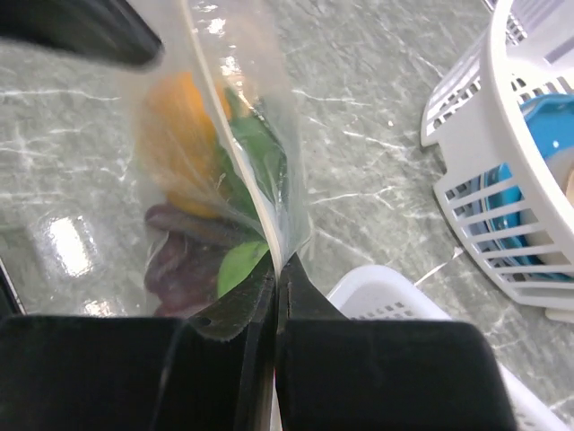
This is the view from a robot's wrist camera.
Question: Which object, the spot at (14, 299) or the spot at (447, 47), has more distance to the camera?
Answer: For the spot at (14, 299) versus the spot at (447, 47), the deeper object is the spot at (447, 47).

Question: Which object, the spot at (93, 243) or the spot at (545, 118), has more distance to the camera?
Answer: For the spot at (93, 243) versus the spot at (545, 118), the deeper object is the spot at (545, 118).

Question: Which object, the spot at (409, 183) or the spot at (28, 181), has more distance to the camera?
Answer: For the spot at (409, 183) versus the spot at (28, 181), the deeper object is the spot at (409, 183).

Question: What is the distance between the camera and the spot at (313, 265)? No need to be exact.
Answer: The depth of the spot at (313, 265) is 37 cm.

Question: I'm wondering how far the spot at (14, 299) is from the spot at (409, 183). No need to be exact.
Answer: Going straight from the spot at (409, 183) to the spot at (14, 299) covers 42 cm.

